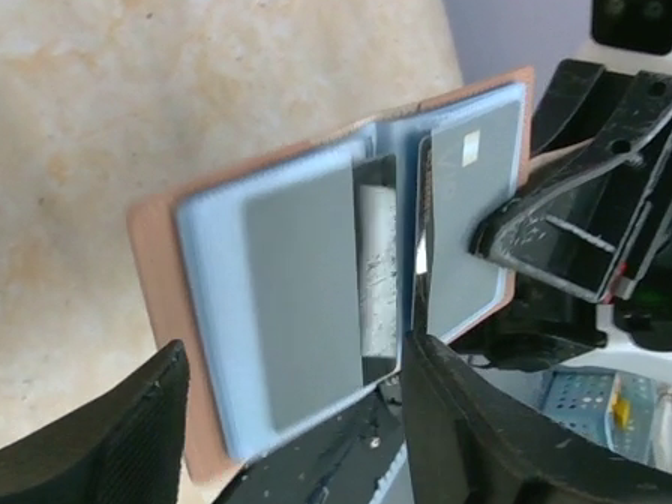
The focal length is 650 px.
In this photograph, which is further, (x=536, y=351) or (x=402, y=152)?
(x=536, y=351)

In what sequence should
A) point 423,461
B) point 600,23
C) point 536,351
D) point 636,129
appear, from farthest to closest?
point 536,351 > point 600,23 > point 636,129 > point 423,461

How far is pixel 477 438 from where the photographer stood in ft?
0.299

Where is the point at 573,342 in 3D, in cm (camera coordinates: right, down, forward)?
(17.4, 6.7, 48.4)

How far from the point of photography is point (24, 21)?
0.294m

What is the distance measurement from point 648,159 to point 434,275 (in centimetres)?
12.0

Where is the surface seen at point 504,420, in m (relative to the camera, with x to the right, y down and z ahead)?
(0.025, 0.025, 0.096)

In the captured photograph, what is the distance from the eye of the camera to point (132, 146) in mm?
342

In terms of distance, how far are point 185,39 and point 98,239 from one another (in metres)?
0.136

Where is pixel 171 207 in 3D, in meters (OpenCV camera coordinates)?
(-0.043, -0.011, 0.166)

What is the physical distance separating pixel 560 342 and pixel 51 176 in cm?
36.8

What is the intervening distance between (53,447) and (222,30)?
1.202ft

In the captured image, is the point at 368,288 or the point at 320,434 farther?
the point at 320,434

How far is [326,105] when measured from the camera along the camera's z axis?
0.500 meters

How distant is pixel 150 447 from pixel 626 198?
0.254 m

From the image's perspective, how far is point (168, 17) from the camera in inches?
14.54

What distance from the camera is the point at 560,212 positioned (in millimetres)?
270

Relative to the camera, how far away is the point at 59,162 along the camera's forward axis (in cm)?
30.4

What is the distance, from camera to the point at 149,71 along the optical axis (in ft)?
1.165

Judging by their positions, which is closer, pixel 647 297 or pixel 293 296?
pixel 293 296

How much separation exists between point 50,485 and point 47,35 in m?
0.290

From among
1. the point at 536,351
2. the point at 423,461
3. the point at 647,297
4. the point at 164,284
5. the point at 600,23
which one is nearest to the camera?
the point at 423,461

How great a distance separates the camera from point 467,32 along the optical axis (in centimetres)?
74.8
